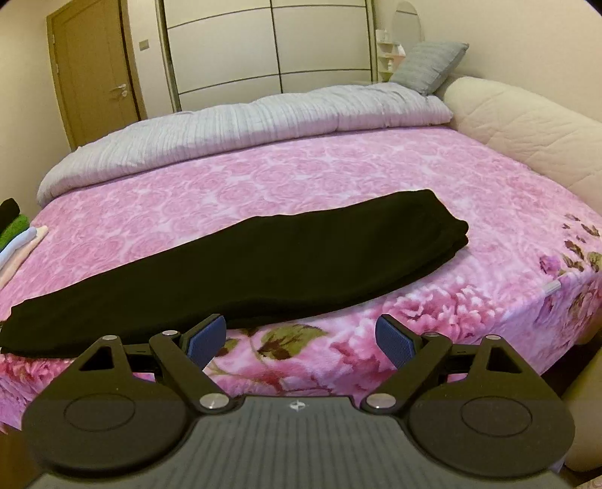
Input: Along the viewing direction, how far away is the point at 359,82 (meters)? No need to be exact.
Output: 2.02 meters
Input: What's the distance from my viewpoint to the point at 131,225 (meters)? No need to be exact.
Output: 0.62 meters
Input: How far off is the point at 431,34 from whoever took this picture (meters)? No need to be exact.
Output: 1.15 meters
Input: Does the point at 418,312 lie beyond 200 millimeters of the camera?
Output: yes
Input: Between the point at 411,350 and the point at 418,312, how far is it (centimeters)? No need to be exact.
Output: 26 centimeters
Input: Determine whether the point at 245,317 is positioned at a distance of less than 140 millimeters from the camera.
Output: no
